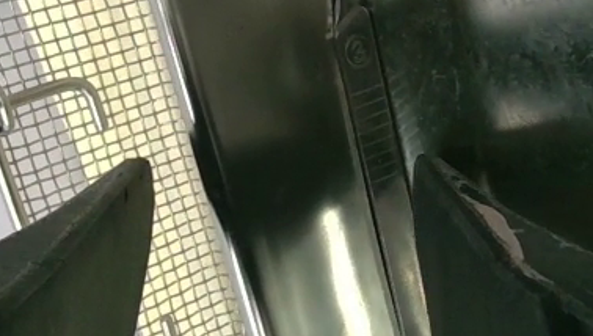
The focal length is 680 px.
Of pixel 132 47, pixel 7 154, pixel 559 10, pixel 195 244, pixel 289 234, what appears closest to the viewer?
pixel 559 10

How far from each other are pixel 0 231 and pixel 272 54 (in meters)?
0.36

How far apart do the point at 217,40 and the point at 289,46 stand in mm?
15

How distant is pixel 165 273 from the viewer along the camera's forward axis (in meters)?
0.26

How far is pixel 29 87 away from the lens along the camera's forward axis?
21.7 centimetres

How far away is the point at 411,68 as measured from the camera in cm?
13.9

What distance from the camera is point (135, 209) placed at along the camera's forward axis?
0.420ft

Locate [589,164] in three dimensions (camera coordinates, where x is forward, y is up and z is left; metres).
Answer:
(0.118, 0.001, -0.051)

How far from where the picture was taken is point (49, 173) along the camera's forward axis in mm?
228

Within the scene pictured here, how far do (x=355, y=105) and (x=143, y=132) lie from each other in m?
0.13

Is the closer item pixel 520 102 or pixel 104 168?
pixel 520 102

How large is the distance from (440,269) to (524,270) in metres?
0.04

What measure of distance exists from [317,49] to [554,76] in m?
0.04

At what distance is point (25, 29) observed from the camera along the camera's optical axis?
0.714ft

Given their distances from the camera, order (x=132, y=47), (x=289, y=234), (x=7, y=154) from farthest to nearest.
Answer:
(x=132, y=47) → (x=7, y=154) → (x=289, y=234)

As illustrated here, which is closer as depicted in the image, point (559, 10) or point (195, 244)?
point (559, 10)

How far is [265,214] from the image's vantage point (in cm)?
13.0

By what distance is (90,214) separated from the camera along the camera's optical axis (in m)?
0.11

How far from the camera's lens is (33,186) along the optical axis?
22.6cm

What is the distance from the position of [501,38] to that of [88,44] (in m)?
0.15

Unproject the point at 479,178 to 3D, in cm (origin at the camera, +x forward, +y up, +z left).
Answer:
(13.8, -0.2, -3.7)

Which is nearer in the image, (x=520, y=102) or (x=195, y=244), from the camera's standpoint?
(x=520, y=102)

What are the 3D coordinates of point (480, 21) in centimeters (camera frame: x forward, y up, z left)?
(12.4, 2.7, -3.4)
